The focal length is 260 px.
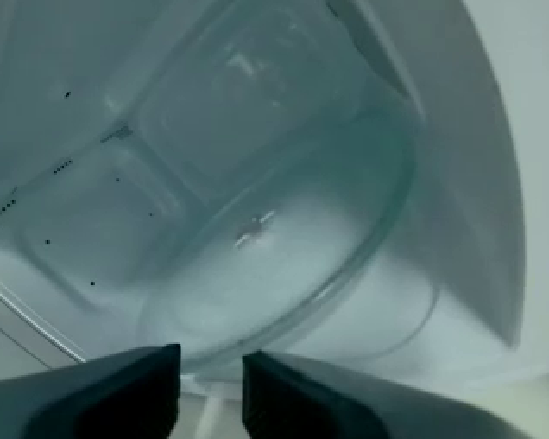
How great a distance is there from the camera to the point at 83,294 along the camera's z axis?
0.675 feet

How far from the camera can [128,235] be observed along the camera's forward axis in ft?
0.925

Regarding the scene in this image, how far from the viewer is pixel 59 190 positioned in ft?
0.689

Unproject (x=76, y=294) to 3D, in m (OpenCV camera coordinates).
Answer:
(-0.187, 0.075, 0.200)

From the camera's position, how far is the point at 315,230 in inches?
7.42

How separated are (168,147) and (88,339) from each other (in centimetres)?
25.5

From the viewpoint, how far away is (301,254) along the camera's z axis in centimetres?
18.4

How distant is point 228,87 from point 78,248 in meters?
0.237

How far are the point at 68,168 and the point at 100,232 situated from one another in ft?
0.268

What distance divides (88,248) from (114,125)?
0.152 meters

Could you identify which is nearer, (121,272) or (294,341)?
(294,341)

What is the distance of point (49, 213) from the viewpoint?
0.196 metres

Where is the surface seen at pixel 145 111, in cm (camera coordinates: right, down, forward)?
(-15.9, -14.1, 29.0)

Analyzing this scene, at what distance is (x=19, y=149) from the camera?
0.136 m

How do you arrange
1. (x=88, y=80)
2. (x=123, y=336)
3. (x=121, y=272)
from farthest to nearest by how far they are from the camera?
(x=121, y=272) → (x=123, y=336) → (x=88, y=80)

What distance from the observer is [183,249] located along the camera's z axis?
0.308 meters

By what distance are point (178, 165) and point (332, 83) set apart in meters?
0.223

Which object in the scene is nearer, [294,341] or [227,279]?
[294,341]

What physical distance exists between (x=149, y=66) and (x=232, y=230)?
0.631 ft

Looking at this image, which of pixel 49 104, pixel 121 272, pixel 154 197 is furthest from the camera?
pixel 154 197

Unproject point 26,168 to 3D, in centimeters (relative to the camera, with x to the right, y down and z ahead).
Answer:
(-21.1, -4.6, 15.9)

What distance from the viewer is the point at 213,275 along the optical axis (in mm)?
231

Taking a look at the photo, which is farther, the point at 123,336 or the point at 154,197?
the point at 154,197
